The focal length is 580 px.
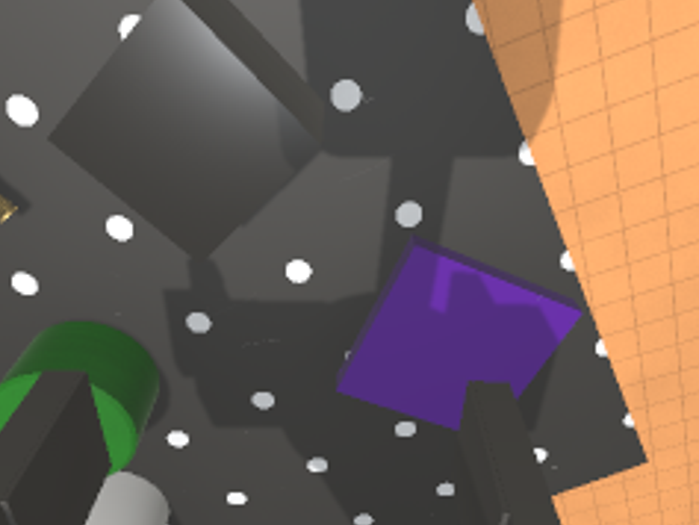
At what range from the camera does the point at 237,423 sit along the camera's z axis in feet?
0.644

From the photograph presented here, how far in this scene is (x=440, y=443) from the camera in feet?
0.664

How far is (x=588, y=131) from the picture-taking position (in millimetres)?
155

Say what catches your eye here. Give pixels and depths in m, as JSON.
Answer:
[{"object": "block", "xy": [193, 119], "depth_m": 0.113}, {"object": "tile", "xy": [452, 334], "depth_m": 0.172}]

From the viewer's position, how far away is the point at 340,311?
6.95 inches
